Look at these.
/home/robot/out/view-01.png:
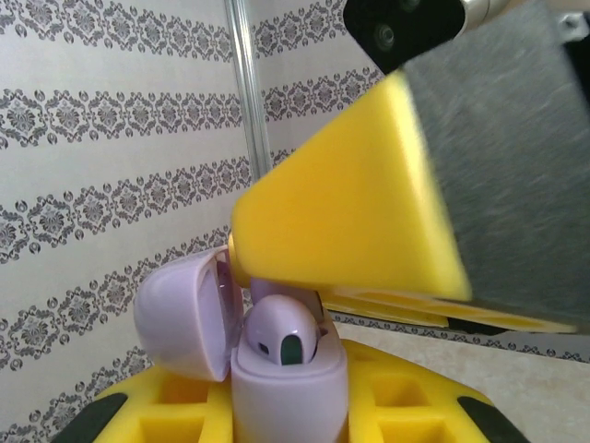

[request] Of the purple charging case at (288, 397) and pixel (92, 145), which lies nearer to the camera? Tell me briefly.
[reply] the purple charging case at (288, 397)
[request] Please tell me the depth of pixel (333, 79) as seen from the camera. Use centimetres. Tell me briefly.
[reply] Close to 71.2 centimeters.
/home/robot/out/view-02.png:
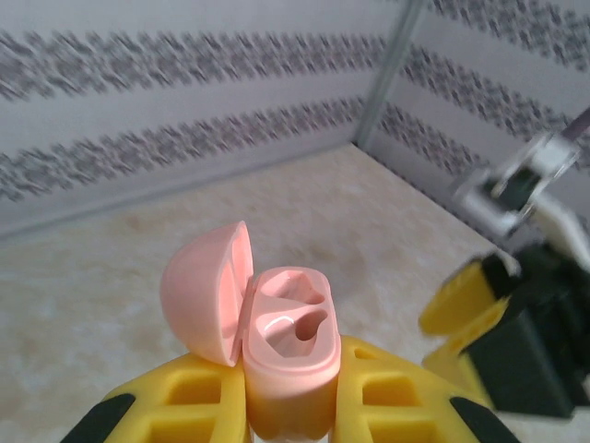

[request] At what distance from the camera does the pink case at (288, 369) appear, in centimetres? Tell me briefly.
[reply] Maybe 6.6 centimeters.
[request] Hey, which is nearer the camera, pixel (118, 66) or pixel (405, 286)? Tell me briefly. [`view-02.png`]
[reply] pixel (118, 66)
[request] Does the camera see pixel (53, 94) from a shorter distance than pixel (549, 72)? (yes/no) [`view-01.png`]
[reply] no
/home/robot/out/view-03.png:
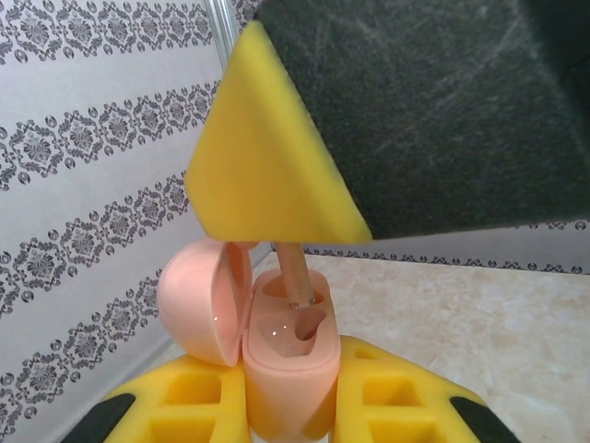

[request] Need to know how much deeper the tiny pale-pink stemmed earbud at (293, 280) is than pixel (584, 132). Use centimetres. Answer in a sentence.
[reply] That's about 4.1 centimeters.
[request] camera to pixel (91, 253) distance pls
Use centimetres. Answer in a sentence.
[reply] The depth is 51.3 centimeters.
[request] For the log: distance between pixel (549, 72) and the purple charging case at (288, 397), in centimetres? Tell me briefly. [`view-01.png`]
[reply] 6.5 centimeters or so.
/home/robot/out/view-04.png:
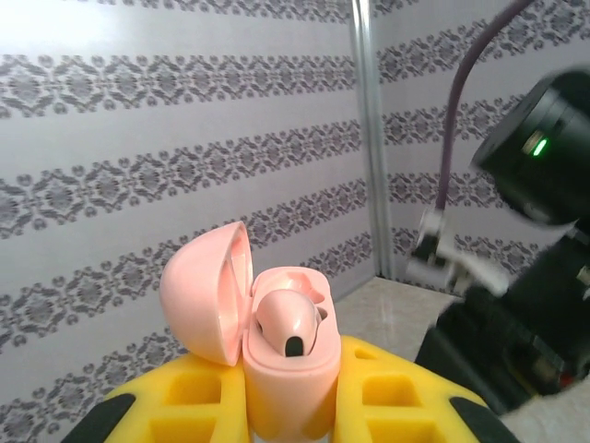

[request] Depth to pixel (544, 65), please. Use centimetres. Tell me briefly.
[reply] About 57.4 centimeters from the camera.
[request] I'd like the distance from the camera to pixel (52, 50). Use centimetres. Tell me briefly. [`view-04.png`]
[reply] 44.2 centimeters from the camera.
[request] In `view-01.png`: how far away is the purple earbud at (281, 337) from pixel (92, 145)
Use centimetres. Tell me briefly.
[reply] 57.1 centimeters or so.
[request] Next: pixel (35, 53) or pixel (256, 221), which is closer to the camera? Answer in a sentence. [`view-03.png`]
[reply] Pixel (256, 221) is nearer the lens.
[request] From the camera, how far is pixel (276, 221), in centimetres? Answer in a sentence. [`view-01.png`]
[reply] Pixel (276, 221) sits about 6.4 centimeters away.
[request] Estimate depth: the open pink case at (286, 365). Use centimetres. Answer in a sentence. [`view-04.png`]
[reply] It's 6.6 centimeters away.
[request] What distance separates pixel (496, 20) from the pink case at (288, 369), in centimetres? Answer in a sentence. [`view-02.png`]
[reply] It comes to 78.9 centimeters.
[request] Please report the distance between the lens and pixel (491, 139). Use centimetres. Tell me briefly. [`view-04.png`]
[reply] 21.8 centimeters from the camera.
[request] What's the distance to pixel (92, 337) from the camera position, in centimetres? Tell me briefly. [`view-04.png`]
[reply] Depth: 50.3 centimeters.
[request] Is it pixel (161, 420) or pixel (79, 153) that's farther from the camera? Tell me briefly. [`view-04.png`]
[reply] Pixel (79, 153), by depth.
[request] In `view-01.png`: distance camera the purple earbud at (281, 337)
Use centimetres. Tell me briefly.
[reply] 5.9 centimeters from the camera.
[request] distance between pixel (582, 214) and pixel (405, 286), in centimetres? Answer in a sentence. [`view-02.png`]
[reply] That's roughly 36.8 centimeters.
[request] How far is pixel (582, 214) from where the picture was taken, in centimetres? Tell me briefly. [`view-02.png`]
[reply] Estimated at 63.8 centimeters.
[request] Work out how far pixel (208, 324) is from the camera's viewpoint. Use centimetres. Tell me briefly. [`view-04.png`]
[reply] Roughly 6.5 centimeters from the viewpoint.
